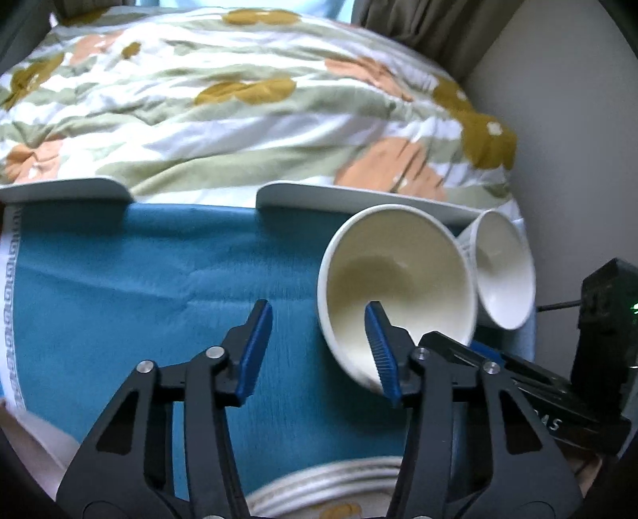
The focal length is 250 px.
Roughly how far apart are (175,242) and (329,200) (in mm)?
120

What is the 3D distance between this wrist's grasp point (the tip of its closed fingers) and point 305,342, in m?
0.050

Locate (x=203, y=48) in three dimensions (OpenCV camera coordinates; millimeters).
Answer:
(-317, -534, 455)

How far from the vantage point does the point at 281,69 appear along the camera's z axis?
485mm

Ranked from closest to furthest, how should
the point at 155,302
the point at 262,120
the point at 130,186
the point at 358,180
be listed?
the point at 155,302
the point at 130,186
the point at 262,120
the point at 358,180

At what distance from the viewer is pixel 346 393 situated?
16.0 centimetres

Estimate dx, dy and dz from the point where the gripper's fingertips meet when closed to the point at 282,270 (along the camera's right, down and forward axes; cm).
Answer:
(-2.7, -1.5, 4.5)

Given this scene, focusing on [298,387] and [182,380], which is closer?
[182,380]

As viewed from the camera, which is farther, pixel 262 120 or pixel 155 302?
pixel 262 120

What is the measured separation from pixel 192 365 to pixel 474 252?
188 millimetres

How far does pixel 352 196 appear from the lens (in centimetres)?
18.0

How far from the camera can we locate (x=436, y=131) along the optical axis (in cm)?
54.0

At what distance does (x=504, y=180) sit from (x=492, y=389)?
29.34 inches

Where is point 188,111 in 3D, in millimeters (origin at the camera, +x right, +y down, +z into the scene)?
(-233, -234, 346)

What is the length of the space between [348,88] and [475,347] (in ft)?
1.637

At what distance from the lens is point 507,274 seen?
0.205m

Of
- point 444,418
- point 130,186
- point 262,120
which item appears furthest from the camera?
point 262,120

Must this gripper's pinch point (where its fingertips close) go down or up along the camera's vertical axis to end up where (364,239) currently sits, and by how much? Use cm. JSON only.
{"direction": "up", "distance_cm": 3.8}

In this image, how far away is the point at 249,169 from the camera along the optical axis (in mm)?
382

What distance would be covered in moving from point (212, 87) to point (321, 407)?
1.970ft

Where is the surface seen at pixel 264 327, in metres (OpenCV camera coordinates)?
(-0.024, 0.036, 0.100)

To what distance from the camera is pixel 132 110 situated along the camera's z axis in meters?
0.364

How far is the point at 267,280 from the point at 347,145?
0.378 metres

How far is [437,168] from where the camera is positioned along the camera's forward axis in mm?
527

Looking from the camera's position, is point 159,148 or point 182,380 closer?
point 182,380

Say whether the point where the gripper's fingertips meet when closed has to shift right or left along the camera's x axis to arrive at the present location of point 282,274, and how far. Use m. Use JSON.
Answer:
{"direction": "left", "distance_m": 0.026}

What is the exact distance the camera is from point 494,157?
534 mm
